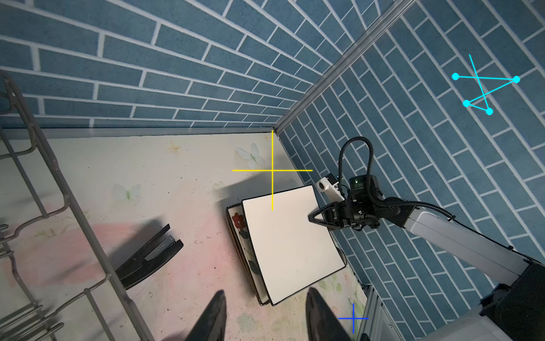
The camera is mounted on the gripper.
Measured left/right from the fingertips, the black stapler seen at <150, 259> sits 18 cm to the left.
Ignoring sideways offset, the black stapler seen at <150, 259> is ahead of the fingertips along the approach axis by 16 cm.
